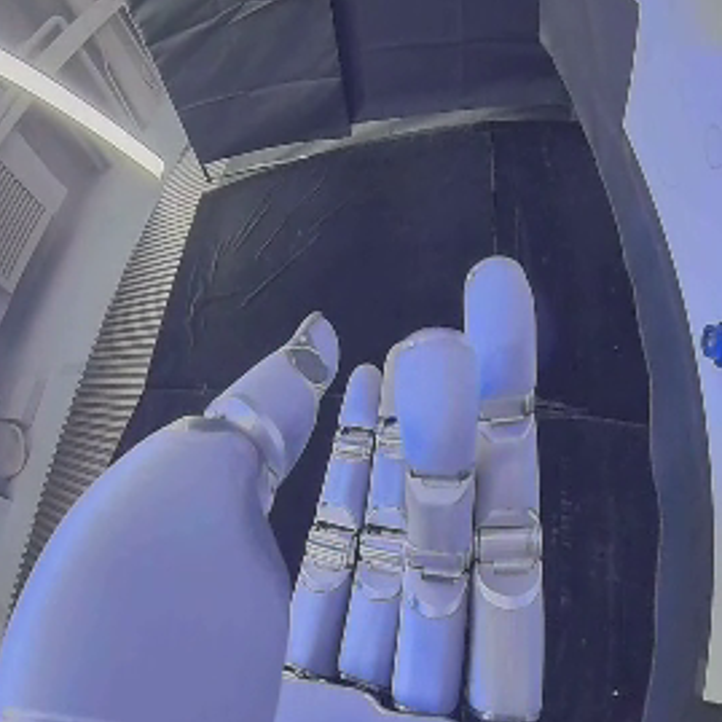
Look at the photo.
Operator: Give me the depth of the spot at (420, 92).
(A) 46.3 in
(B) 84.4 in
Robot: A
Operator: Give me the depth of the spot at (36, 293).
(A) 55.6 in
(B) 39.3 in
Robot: A
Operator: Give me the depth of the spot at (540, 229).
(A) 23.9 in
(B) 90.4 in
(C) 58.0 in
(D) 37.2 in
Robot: D
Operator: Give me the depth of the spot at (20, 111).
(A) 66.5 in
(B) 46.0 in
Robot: B
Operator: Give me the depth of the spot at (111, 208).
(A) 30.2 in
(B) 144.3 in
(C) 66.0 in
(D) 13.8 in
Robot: C
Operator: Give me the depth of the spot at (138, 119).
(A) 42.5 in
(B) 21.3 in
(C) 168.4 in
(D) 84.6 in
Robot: D
